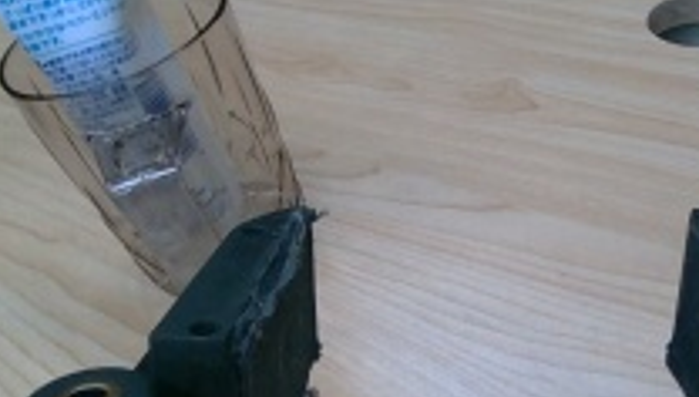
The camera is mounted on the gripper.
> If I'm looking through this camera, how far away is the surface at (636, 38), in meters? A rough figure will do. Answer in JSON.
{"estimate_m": 0.35}
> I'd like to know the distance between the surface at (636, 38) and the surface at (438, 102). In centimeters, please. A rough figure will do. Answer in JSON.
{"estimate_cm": 10}
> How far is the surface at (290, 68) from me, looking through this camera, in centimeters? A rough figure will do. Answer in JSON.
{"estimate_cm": 41}
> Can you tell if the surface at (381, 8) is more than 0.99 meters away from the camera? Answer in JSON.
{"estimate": false}
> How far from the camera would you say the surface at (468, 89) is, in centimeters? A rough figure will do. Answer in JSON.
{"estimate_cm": 35}
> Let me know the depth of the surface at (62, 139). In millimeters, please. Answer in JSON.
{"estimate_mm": 242}
